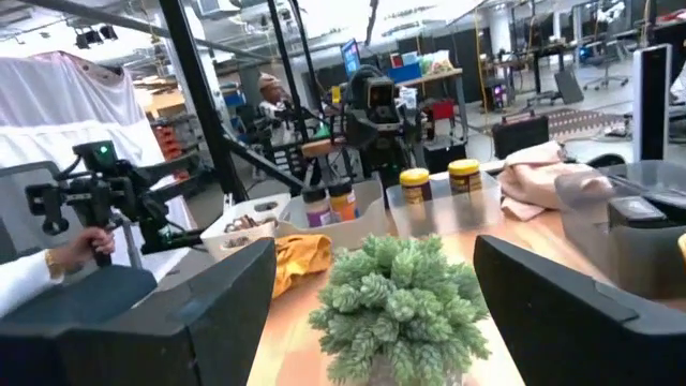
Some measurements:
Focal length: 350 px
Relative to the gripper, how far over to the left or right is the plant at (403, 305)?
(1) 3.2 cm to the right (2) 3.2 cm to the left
1
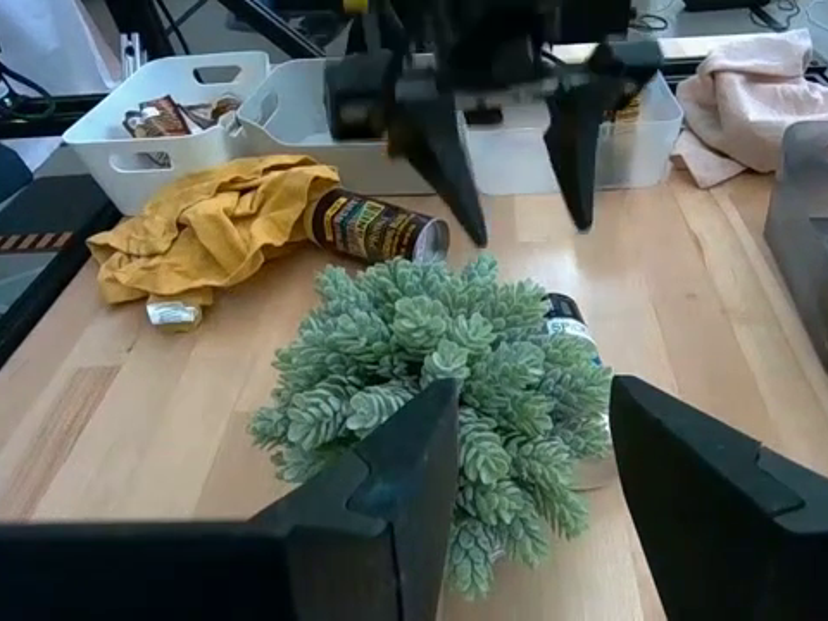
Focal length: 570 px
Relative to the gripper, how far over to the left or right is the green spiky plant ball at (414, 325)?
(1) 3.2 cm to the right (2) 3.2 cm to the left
2
